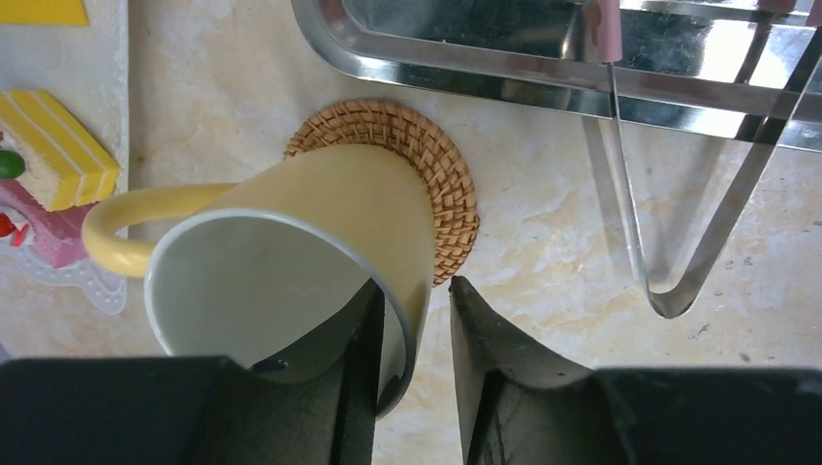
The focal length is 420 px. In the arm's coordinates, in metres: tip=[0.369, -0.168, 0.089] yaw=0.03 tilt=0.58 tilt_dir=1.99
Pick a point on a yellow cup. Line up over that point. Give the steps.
Yellow cup: at (292, 242)
Where the gripper would land: (448, 229)
Offset right in the image ≈ -0.059 m
Offset up in the image ≈ 0.005 m (measured in the arm's xy plane; from this camera angle, the point appears below the landing spot)
Image right, in the arm's axes = (cos(yaw), sin(yaw)) = (cos(0.03), sin(0.03)) = (1.000, 0.030)
Image up, in the arm's axes = (-sin(yaw), cos(yaw)) = (-0.030, 1.000)
Move = offset right × image right + offset up × image up = -0.059 × (1.000, 0.030) + 0.005 × (-0.030, 1.000) = (-0.059, 0.003) m
New position = tip + move = (0.369, -0.168) + (-0.059, 0.003) = (0.310, -0.165) m
Distance to move = √((-0.059)² + 0.003²) = 0.059 m
Lined up to begin with (within 0.02 m)? 0.059 ≥ 0.02, so no
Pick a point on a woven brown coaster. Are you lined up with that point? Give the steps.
Woven brown coaster: at (445, 185)
Where the gripper would land: (448, 229)
Offset right in the image ≈ -0.002 m
Offset up in the image ≈ 0.023 m
Image right, in the arm's axes = (cos(yaw), sin(yaw)) = (cos(0.03), sin(0.03)) = (1.000, 0.030)
Image up, in the arm's axes = (-sin(yaw), cos(yaw)) = (-0.030, 1.000)
Move = offset right × image right + offset up × image up = -0.002 × (1.000, 0.030) + 0.023 × (-0.030, 1.000) = (-0.003, 0.023) m
New position = tip + move = (0.369, -0.168) + (-0.003, 0.023) = (0.366, -0.145) m
Distance to move = √((-0.003)² + 0.023²) = 0.023 m
Lined up (within 0.02 m)? 0.023 ≥ 0.02, so no
